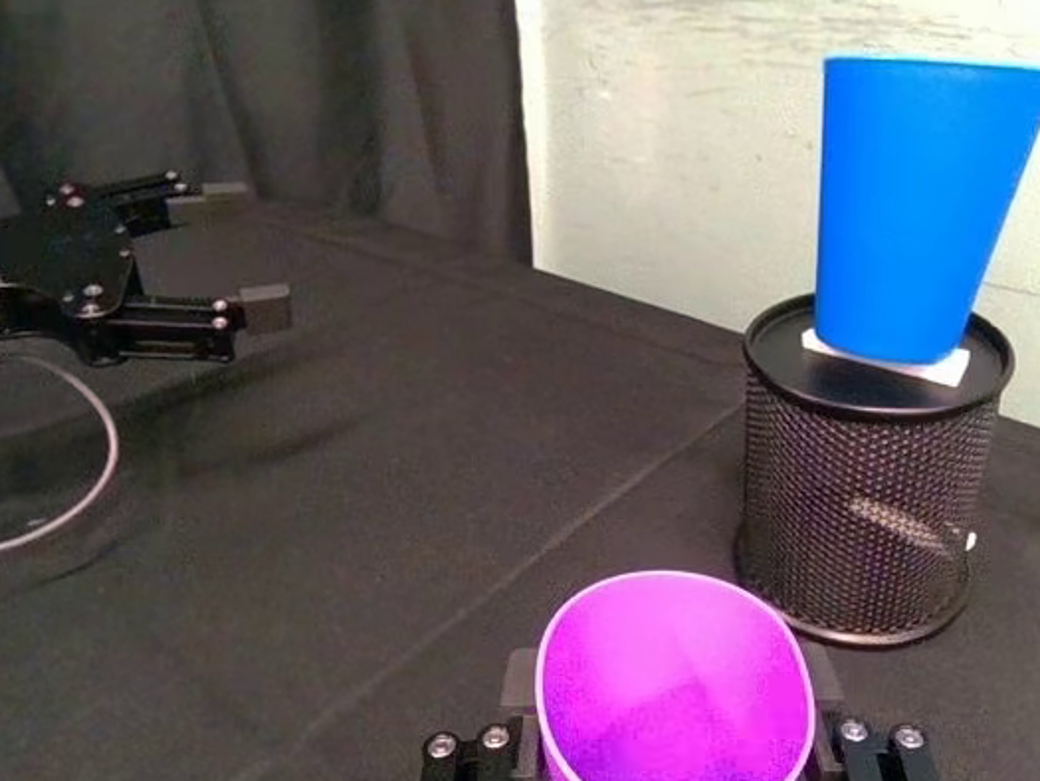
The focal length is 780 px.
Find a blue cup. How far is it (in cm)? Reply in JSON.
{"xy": [930, 139], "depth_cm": 19.9}
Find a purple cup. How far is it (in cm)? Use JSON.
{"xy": [674, 688], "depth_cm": 17.0}
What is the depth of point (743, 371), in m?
0.447
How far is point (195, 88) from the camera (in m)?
0.701
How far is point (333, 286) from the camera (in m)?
0.577
